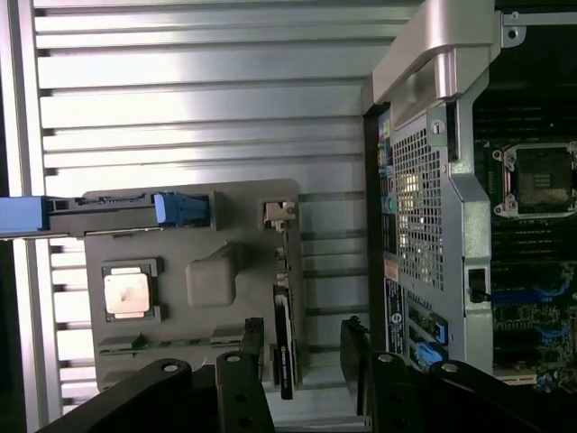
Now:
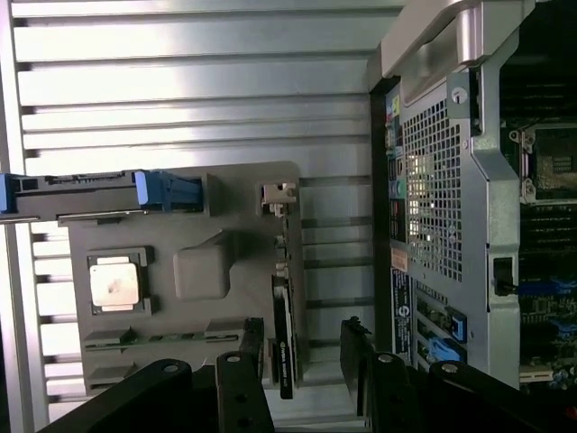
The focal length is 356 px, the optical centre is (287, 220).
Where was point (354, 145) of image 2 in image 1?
[350, 163]
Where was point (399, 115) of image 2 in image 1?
[390, 138]
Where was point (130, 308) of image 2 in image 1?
[141, 315]
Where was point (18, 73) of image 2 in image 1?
[40, 98]
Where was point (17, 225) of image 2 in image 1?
[37, 239]
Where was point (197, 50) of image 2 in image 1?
[203, 77]
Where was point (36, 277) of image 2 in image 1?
[53, 286]
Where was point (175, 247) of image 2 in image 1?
[185, 259]
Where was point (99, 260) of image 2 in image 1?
[113, 270]
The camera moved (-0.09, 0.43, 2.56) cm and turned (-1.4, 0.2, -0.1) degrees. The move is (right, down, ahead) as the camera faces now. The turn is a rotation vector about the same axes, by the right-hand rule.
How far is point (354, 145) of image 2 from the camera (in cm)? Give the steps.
Match in image 1: (350, 163)
Lens distortion: small
Without the rotation = (350, 163) rotated by (1.4, -0.2, 0.1) degrees = (349, 154)
Disparity in y = 154 - 145 = 9 px, too small to triangulate
Depth by eye: about 34.0 cm
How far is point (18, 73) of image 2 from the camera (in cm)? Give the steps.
Match in image 1: (40, 98)
Lens distortion: small
Without the rotation = (40, 98) rotated by (1.4, -0.2, 0.1) degrees = (36, 87)
Disparity in x = 36 - 18 = 18 px
Pixels from centre = 36 - 287 = -251 px
Depth = (focal length * move right - pixels from centre * move ahead) / disparity = (356 * (-0.09) - (-251) * 2.56) / 18 = (-32.04 - (-642.56)) / 18 = 610.52 / 18 = 33.9 cm
